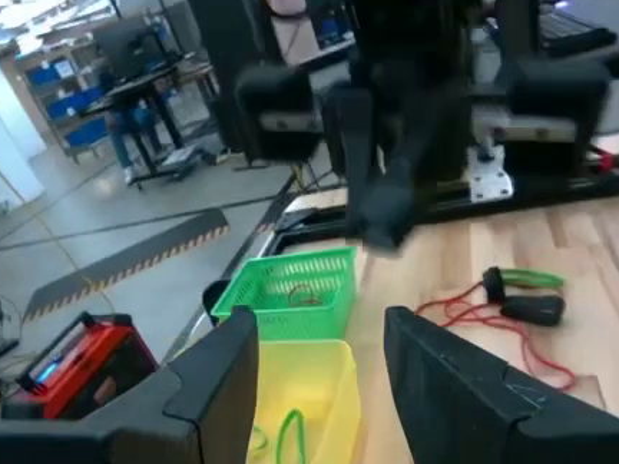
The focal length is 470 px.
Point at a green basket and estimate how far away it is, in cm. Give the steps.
Position in the image: (297, 288)
Edge pixels: (220, 296), (354, 293)
Size in the image = √((354 − 220)² + (296 − 293)²) = 134 px
Actual size ≈ 15.5 cm
Depth = focal length × actual size / size in the image = 470 × 15.5 / 134 = 54.4 cm
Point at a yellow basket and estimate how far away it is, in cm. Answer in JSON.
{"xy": [307, 377], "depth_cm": 43.8}
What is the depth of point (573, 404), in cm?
6.2
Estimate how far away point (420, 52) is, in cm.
23.7
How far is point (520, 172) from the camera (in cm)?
24.8
